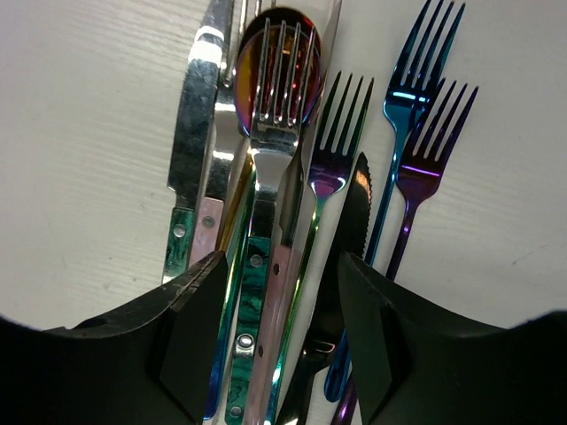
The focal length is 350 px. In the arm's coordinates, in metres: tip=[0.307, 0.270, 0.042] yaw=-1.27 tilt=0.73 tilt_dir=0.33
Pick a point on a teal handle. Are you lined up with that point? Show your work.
Teal handle: at (254, 274)
Where the gripper would land, going straight down: (282, 244)
Gap right in the picture ~ -0.014 m
Gap up in the picture ~ -0.015 m
Picture right, in the arm's axes = (cos(yaw), sin(yaw)) = (cos(-1.27), sin(-1.27)) = (0.296, -0.955)
Picture up, in the arm's axes = (-sin(yaw), cos(yaw)) = (0.955, 0.296)
Move = gap right * picture right + gap up * picture up = -0.014 * (0.296, -0.955) + (-0.015) * (0.955, 0.296) = (-0.018, 0.009) m
New position = tip + move = (0.307, 0.270) + (-0.018, 0.009) = (0.289, 0.279) m
Length of the move = sqrt((-0.018)**2 + 0.009**2) = 0.02012 m
Lined up (within 0.02 m)? 0.02012 >= 0.02, so no
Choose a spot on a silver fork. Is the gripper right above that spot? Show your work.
Silver fork: at (276, 130)
Where the gripper would land, going straight down: (282, 244)
Gap right in the picture ~ -0.003 m
Gap up in the picture ~ 0.058 m
Picture right, in the arm's axes = (cos(yaw), sin(yaw)) = (cos(-1.27), sin(-1.27)) = (0.296, -0.955)
Picture up, in the arm's axes = (-sin(yaw), cos(yaw)) = (0.955, 0.296)
Move = gap right * picture right + gap up * picture up = -0.003 * (0.296, -0.955) + 0.058 * (0.955, 0.296) = (0.055, 0.020) m
New position = tip + move = (0.307, 0.270) + (0.055, 0.020) = (0.362, 0.290) m
Length of the move = sqrt(0.055**2 + 0.020**2) = 0.059 m
Lined up (within 0.02 m)? 0.059 >= 0.02, so no
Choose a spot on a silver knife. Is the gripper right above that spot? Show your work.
Silver knife: at (191, 152)
Where the gripper would land, going straight down: (282, 244)
Gap right in the picture ~ -0.047 m
Gap up in the picture ~ 0.047 m
Picture right, in the arm's axes = (cos(yaw), sin(yaw)) = (cos(-1.27), sin(-1.27)) = (0.296, -0.955)
Picture up, in the arm's axes = (-sin(yaw), cos(yaw)) = (0.955, 0.296)
Move = gap right * picture right + gap up * picture up = -0.047 * (0.296, -0.955) + 0.047 * (0.955, 0.296) = (0.031, 0.059) m
New position = tip + move = (0.307, 0.270) + (0.031, 0.059) = (0.338, 0.329) m
Length of the move = sqrt(0.031**2 + 0.059**2) = 0.067 m
Lined up (within 0.02 m)? 0.067 >= 0.02, so no
